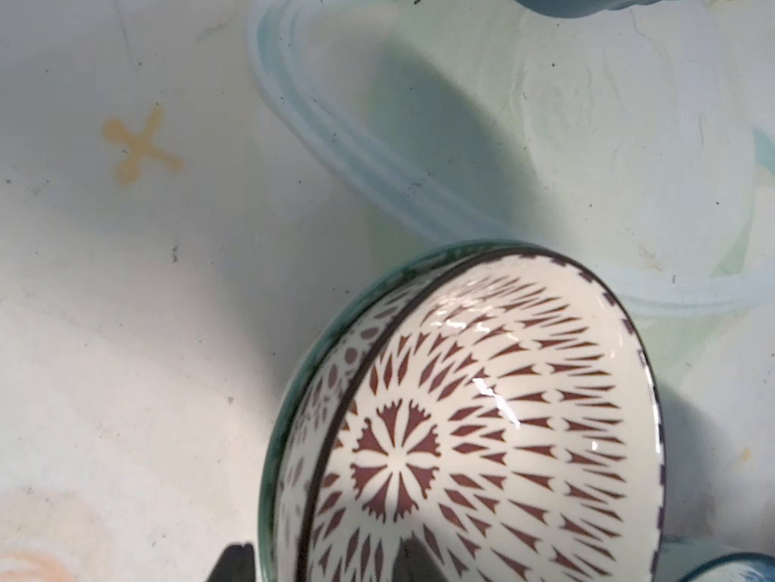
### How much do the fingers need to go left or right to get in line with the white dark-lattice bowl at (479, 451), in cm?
Right: 5.1cm.

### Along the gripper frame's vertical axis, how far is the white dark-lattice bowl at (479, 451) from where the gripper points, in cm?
Down: 4.1cm.

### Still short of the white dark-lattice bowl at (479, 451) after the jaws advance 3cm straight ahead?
Yes.

